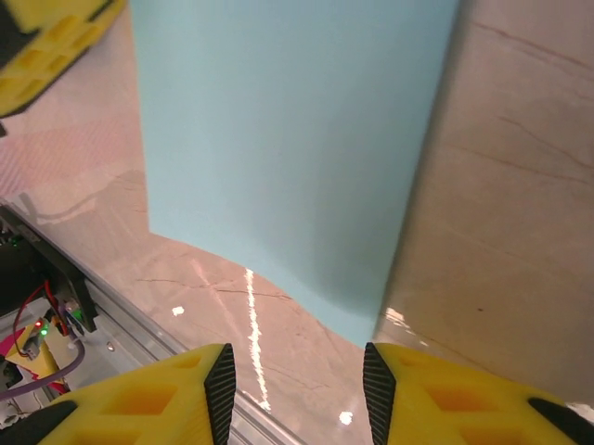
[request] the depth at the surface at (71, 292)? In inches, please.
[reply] 12.3 in
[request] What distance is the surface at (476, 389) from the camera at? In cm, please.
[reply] 6.6 cm
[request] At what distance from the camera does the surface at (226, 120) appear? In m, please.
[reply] 0.106 m
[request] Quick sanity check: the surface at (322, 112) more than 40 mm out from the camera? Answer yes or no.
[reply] yes
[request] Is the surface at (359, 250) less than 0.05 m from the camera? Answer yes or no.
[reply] no
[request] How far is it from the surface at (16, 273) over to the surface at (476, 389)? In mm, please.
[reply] 388 mm
